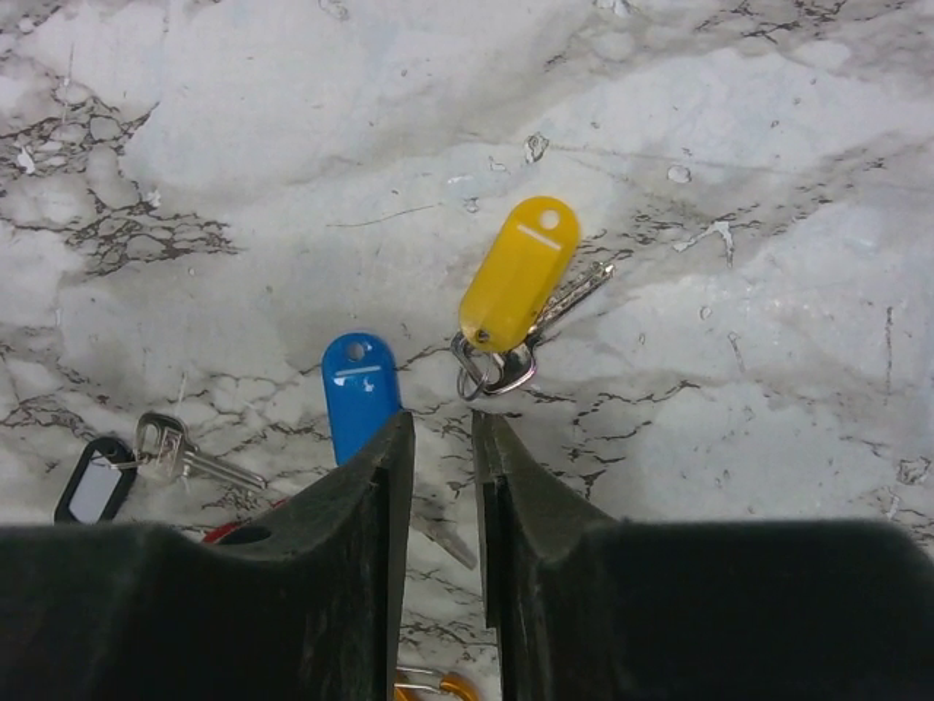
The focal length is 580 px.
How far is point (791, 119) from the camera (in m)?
0.154
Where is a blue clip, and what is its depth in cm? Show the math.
Position in the image: (358, 365)
Edges: (327, 401), (398, 391)
Size in the image = √((398 − 327)² + (401 − 391)²) = 72 px
Real size ≈ 2.2 cm
Depth = focal length × real size / size in the image = 580 × 2.2 / 72 = 17.7 cm
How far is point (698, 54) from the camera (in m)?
0.157
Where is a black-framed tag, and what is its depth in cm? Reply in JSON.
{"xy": [98, 488], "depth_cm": 20.7}
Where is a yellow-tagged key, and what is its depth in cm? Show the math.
Position in the image: (517, 278)
Edges: (478, 349), (559, 202)
Size in the image = √((559 − 478)² + (349 − 202)²) = 168 px
Real size ≈ 4.9 cm
Depth = focal length × real size / size in the image = 580 × 4.9 / 168 = 16.9 cm
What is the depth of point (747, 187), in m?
0.157
